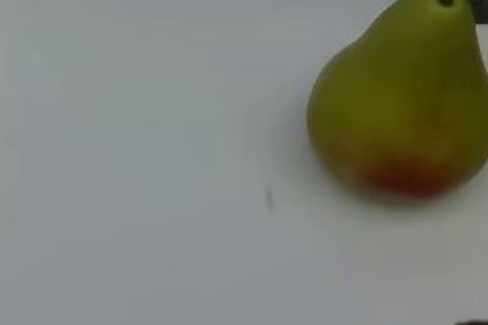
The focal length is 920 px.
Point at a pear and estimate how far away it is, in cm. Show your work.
Location: (402, 113)
Edges: (366, 31), (486, 159)
Size in pixels = √((486 − 366)² + (159 − 31)²) = 175 px
Physical size ≈ 6.4 cm
Distance = focal length × physical size ÷ size in pixels = 920 × 6.4 ÷ 175 = 33.6 cm
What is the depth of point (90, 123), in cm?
39.6
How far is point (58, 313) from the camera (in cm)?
34.4
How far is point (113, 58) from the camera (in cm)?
41.9
